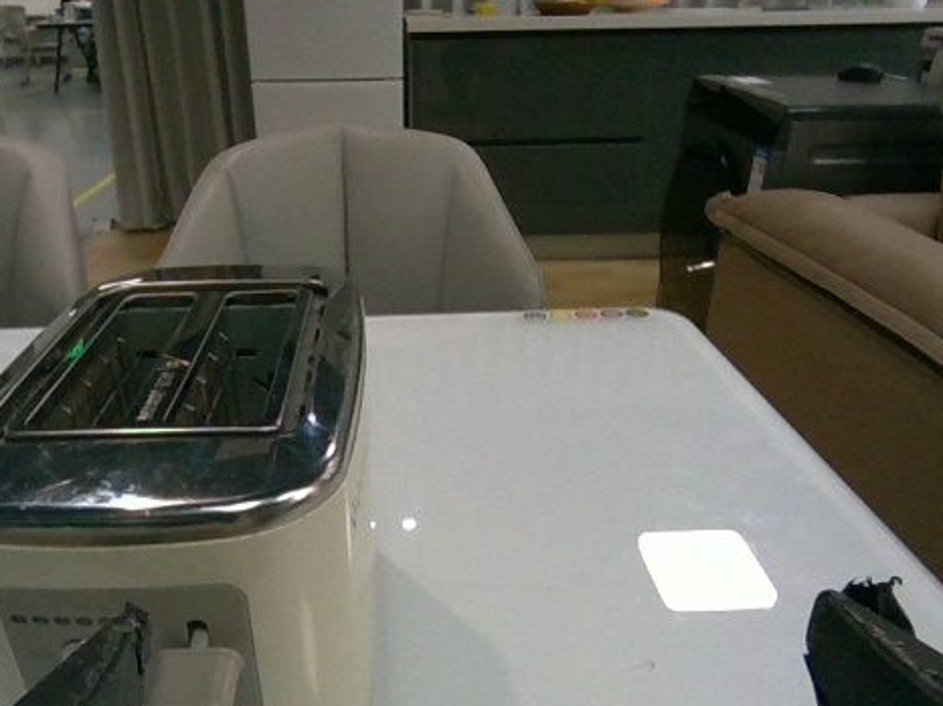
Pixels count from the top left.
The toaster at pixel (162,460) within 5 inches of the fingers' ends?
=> No.
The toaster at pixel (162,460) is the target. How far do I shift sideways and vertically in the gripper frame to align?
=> Left by 3.2 inches, then down by 2.8 inches.
